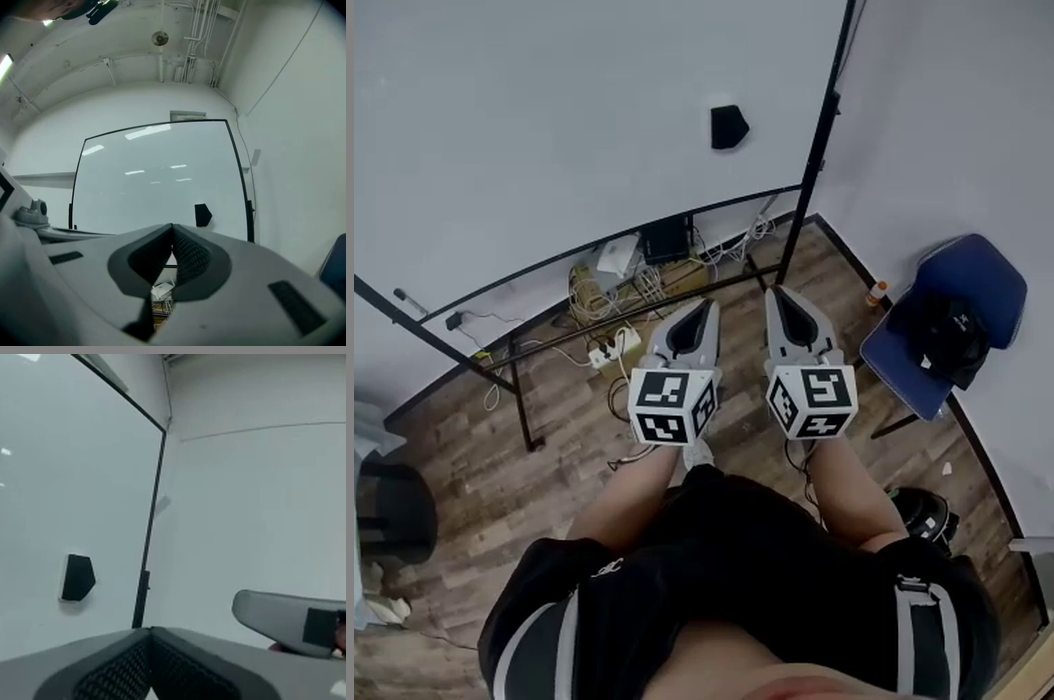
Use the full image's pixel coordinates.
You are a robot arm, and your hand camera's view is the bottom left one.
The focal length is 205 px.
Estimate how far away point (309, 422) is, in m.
1.05
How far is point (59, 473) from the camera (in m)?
0.47
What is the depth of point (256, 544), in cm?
109.0
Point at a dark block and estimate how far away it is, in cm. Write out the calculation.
Pixel: (76, 578)
Endpoints: (75, 601), (83, 556)
Apparent size = sqrt((83 - 75)**2 + (601 - 556)**2) = 46 px
True size ~ 10.9 cm
Depth = focal length * true size / apparent size = 205 * 10.9 / 46 = 48.6 cm
